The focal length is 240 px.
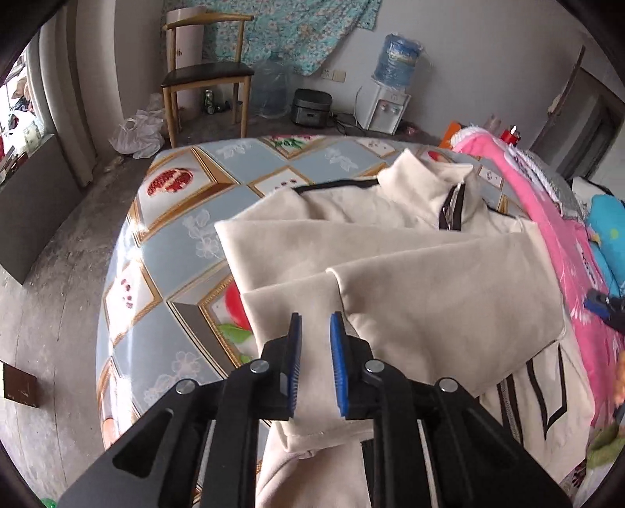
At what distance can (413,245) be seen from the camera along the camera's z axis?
0.232 meters

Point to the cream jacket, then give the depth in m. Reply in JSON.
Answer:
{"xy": [390, 250], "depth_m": 0.225}

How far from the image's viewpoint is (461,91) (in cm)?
128.6

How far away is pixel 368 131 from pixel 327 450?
1.717 meters

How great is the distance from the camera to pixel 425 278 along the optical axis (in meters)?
0.215

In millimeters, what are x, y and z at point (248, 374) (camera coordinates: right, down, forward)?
(-22, 37, 73)

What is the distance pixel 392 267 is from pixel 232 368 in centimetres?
15.4

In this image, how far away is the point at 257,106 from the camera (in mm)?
1268

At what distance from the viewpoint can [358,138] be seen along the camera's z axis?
37.4cm

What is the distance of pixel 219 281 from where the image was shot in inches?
7.45

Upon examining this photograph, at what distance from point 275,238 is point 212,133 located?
1.265 m

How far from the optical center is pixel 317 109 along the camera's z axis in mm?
1185

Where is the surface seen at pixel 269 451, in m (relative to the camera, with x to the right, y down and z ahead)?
(-0.026, 0.113, 0.111)

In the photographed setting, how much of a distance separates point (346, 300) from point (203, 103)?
1.629m

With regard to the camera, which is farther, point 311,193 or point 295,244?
point 311,193

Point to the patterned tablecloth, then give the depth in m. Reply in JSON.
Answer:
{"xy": [175, 242], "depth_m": 0.200}

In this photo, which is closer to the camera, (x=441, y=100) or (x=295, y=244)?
(x=295, y=244)

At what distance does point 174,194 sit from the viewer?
0.233m
